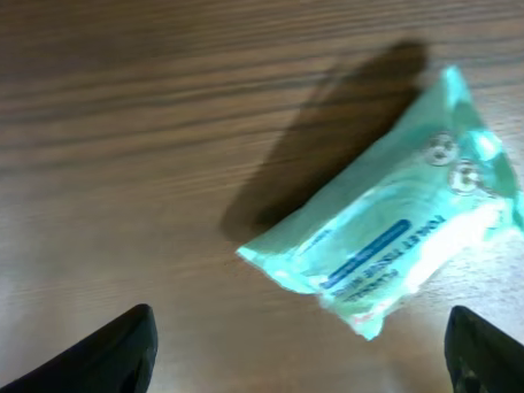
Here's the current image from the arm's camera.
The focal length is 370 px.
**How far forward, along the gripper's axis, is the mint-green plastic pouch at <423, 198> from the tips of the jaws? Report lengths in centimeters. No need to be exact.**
6 cm.

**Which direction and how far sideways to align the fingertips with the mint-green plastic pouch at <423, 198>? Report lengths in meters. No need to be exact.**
0.05 m to the right.

